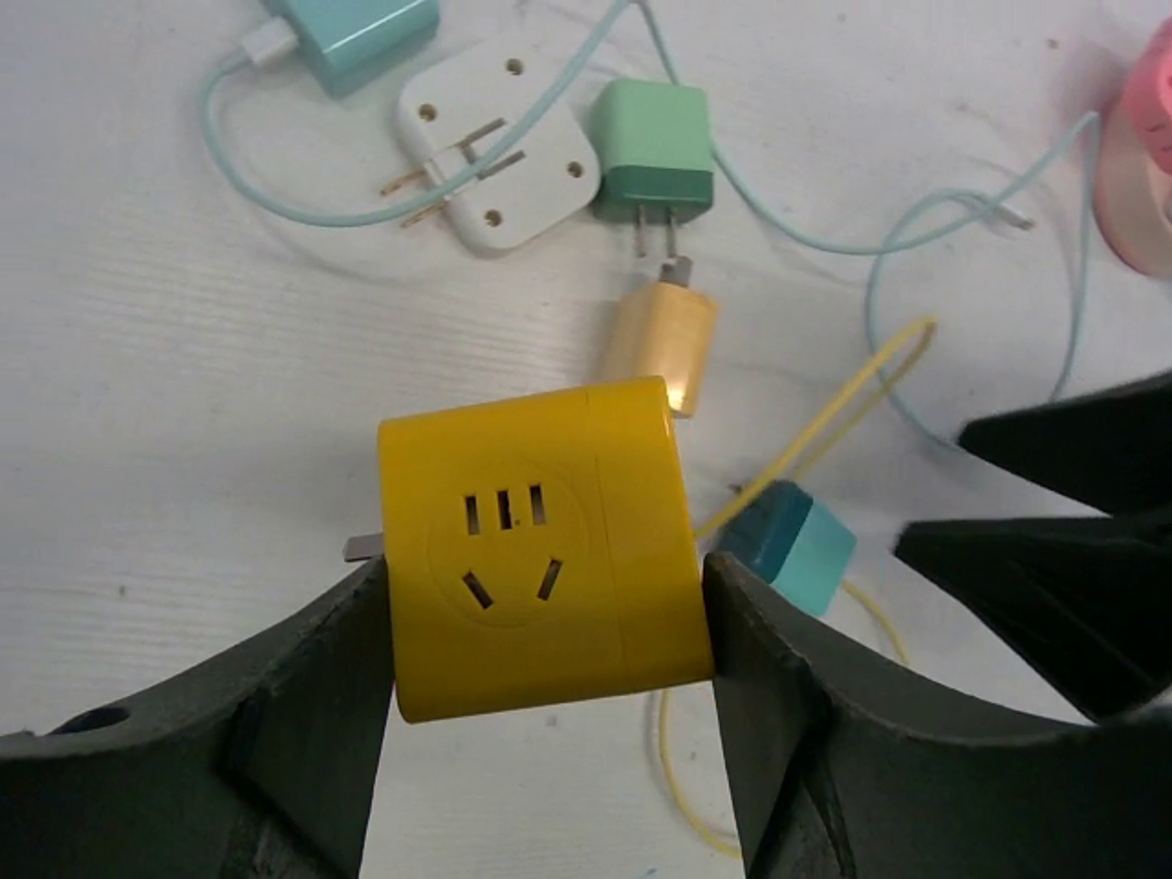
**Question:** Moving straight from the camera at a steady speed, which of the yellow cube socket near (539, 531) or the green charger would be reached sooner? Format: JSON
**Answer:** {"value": "the yellow cube socket"}

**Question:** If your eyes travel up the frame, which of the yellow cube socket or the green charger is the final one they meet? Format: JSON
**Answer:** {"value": "the green charger"}

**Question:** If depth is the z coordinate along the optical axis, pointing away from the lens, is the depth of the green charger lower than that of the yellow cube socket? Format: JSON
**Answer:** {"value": "no"}

